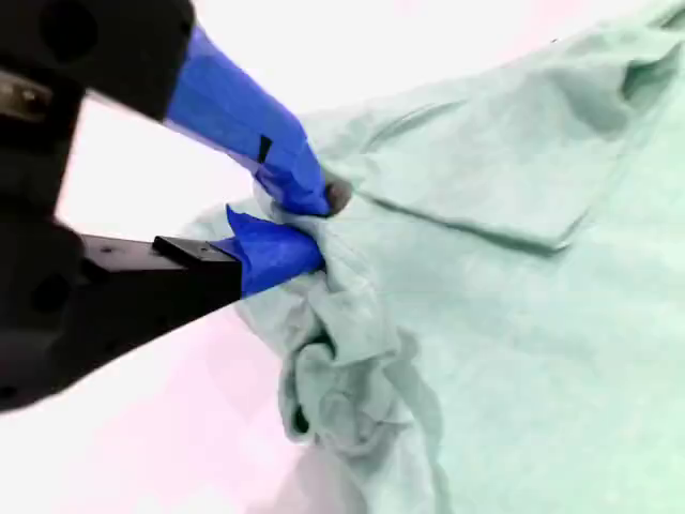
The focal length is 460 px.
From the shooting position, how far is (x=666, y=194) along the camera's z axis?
0.481 feet

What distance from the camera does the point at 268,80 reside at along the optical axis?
13.84 inches

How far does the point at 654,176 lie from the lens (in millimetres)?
151

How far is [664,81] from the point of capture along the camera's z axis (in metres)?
0.16
